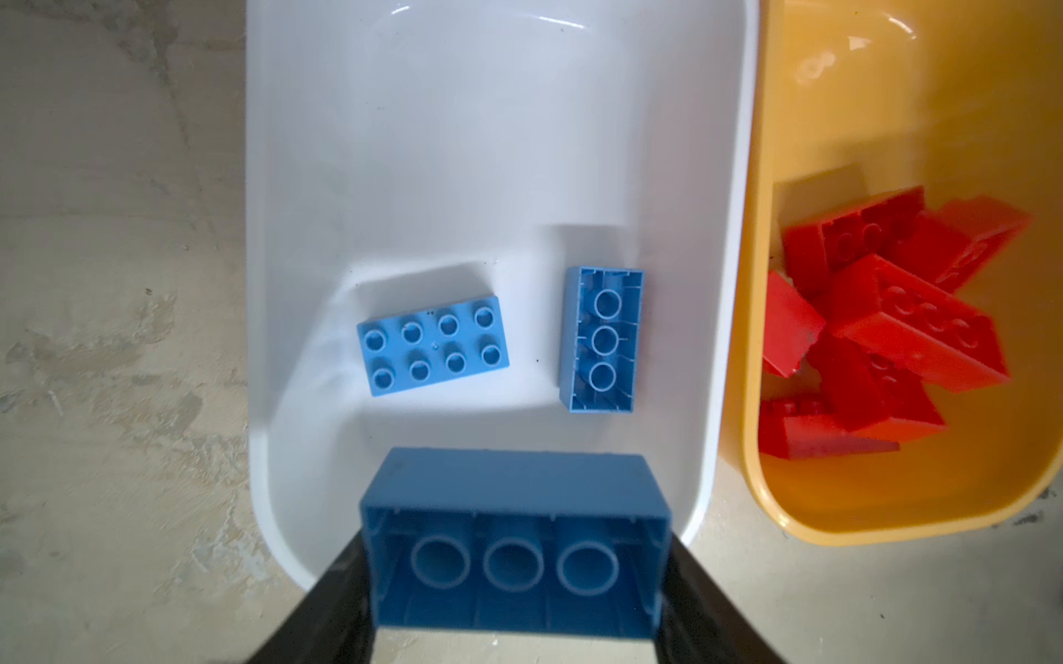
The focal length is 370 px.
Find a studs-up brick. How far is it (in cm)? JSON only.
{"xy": [433, 345], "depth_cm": 16.8}
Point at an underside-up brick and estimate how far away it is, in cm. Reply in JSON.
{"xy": [602, 340], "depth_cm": 17.7}
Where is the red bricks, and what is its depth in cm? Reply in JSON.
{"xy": [897, 322], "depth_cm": 15.1}
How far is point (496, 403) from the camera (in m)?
0.19
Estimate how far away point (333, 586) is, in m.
0.07
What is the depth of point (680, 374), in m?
0.15
